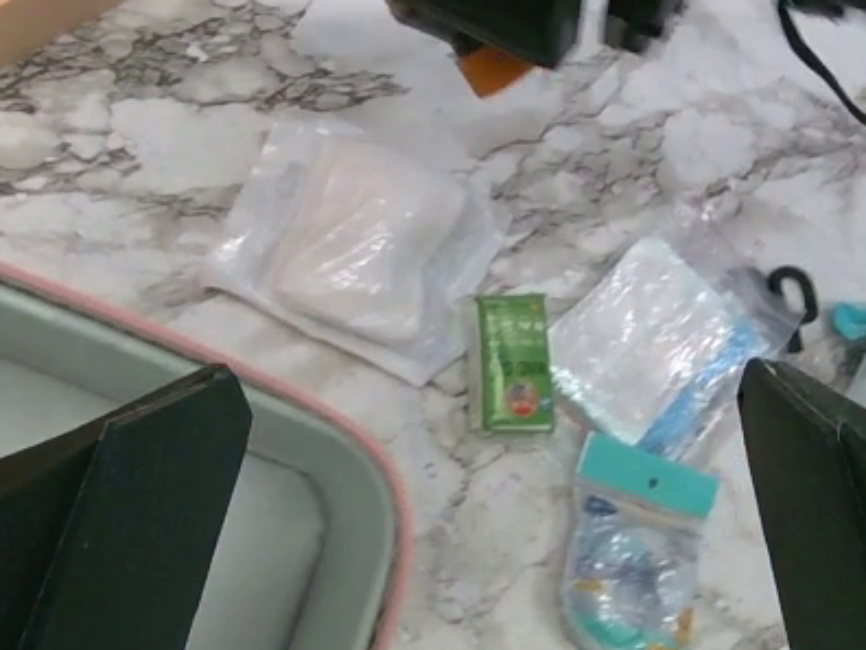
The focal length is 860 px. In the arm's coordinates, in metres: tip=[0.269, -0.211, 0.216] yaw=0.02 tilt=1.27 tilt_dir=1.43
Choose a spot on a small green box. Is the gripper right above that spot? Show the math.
Small green box: pixel (515, 362)
Going straight down, the gripper lands at: (272, 494)
Gap right in the image ≈ 0.090 m
Gap up in the image ≈ 0.055 m
Image right, in the arm's axes = (cos(yaw), sin(yaw)) = (cos(0.02), sin(0.02)) = (1.000, 0.020)
Image up, in the arm's axes = (-sin(yaw), cos(yaw)) = (-0.020, 1.000)
Move = gap right × image right + gap up × image up = 0.090 × (1.000, 0.020) + 0.055 × (-0.020, 1.000) = (0.089, 0.057) m
Goal = tip + move = (0.269, -0.211) + (0.089, 0.057) = (0.358, -0.154) m
Distance to move = √(0.089² + 0.057²) = 0.106 m
Lined up (within 0.02 m)? 0.106 ≥ 0.02, so no
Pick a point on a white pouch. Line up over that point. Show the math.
White pouch: pixel (353, 241)
Going straight down, the gripper lands at: (272, 494)
Gap right in the image ≈ 0.017 m
Gap up in the image ≈ 0.095 m
Image right, in the arm's axes = (cos(yaw), sin(yaw)) = (cos(0.02), sin(0.02)) = (1.000, 0.020)
Image up, in the arm's axes = (-sin(yaw), cos(yaw)) = (-0.020, 1.000)
Move = gap right × image right + gap up × image up = 0.017 × (1.000, 0.020) + 0.095 × (-0.020, 1.000) = (0.015, 0.095) m
Goal = tip + move = (0.269, -0.211) + (0.015, 0.095) = (0.284, -0.116) m
Distance to move = √(0.015² + 0.095²) = 0.096 m
Already lined up (within 0.02 m)? 0.096 ≥ 0.02, so no
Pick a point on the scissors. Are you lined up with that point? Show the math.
Scissors: pixel (792, 296)
Going straight down, the gripper lands at: (272, 494)
Gap right in the image ≈ 0.265 m
Gap up in the image ≈ 0.115 m
Image right, in the arm's axes = (cos(yaw), sin(yaw)) = (cos(0.02), sin(0.02)) = (1.000, 0.020)
Image up, in the arm's axes = (-sin(yaw), cos(yaw)) = (-0.020, 1.000)
Move = gap right × image right + gap up × image up = 0.265 × (1.000, 0.020) + 0.115 × (-0.020, 1.000) = (0.263, 0.120) m
Goal = tip + move = (0.269, -0.211) + (0.263, 0.120) = (0.532, -0.091) m
Distance to move = √(0.263² + 0.120²) = 0.289 m
Lined up (within 0.02 m)? 0.289 ≥ 0.02, so no
